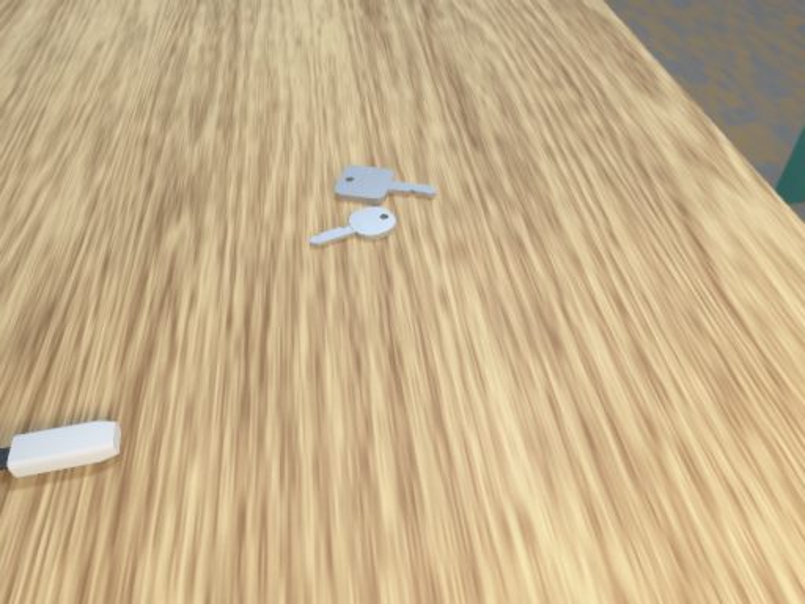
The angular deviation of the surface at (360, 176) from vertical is 89 deg.
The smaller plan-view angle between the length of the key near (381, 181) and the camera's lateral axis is 13 deg.
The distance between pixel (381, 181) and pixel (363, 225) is 4 cm.
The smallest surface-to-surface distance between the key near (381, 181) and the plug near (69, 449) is 15 cm.
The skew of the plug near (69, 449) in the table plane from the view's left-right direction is 12 deg.
